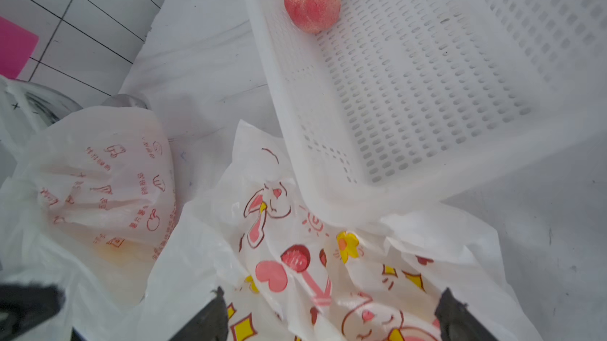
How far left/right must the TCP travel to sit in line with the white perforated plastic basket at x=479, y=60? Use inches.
6 in to the right.
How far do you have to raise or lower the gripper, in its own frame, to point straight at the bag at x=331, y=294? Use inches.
3 in down.
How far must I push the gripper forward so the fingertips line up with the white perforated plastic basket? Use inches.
9 in.
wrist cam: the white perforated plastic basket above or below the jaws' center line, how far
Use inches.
3 in up.
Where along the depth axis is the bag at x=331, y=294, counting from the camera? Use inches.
8 in.
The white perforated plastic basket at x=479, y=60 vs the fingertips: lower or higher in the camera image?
Higher.
